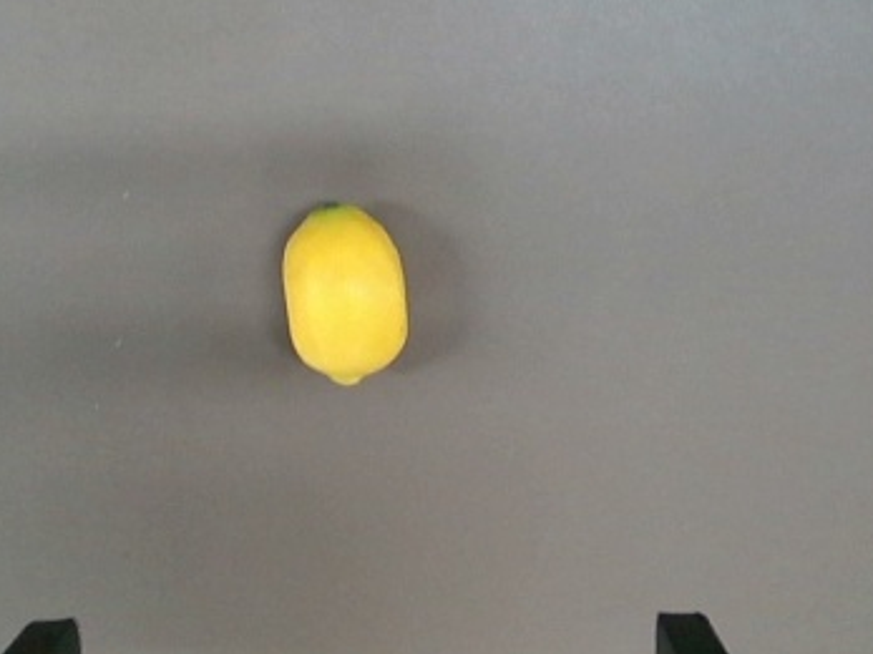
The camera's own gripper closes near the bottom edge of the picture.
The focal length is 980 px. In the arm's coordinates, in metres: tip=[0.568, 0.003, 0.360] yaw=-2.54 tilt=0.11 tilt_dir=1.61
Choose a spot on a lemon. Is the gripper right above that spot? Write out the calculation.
Lemon: at (340, 260)
Where the gripper would land: (446, 247)
Gap right in the image ~ -0.049 m
Gap up in the image ~ 0.005 m
Image right, in the arm's axes = (cos(yaw), sin(yaw)) = (cos(-2.54), sin(-2.54)) = (-0.824, -0.566)
Image up, in the arm's axes = (-sin(yaw), cos(yaw)) = (0.566, -0.824)
Move = gap right * image right + gap up * image up = -0.049 * (-0.824, -0.566) + 0.005 * (0.566, -0.824) = (0.043, 0.024) m
Goal = tip + move = (0.568, 0.003) + (0.043, 0.024) = (0.611, 0.027) m
Length of the move = sqrt(0.043**2 + 0.024**2) = 0.049 m
Lined up (within 0.02 m)? 0.049 >= 0.02, so no
